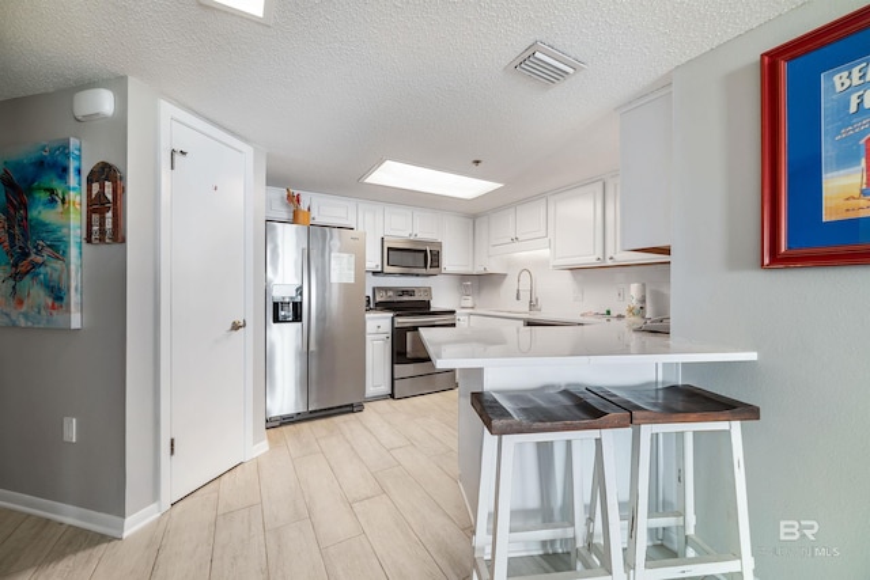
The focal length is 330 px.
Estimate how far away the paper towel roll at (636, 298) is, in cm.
277.1
